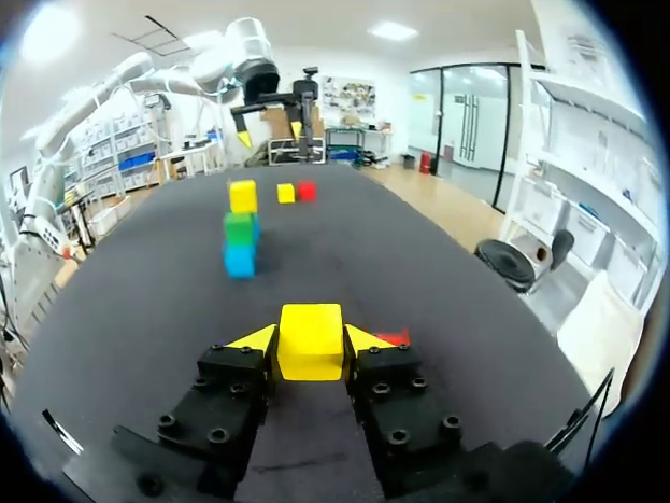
Q1. Is it the case that pixel (288, 411) lies farther from the camera than pixel (199, 123)? Answer yes or no.
A1. no

Q2. I want to know how far pixel (322, 257) is from the camera. (Unit: mm) Roughly is fine.
A2. 288

Q3. which is nearer, pixel (366, 367) or pixel (370, 92)
A3. pixel (366, 367)

Q4. I'm trying to figure out if pixel (146, 158) or pixel (373, 239) is closer to the camera. Which?
A4. pixel (373, 239)

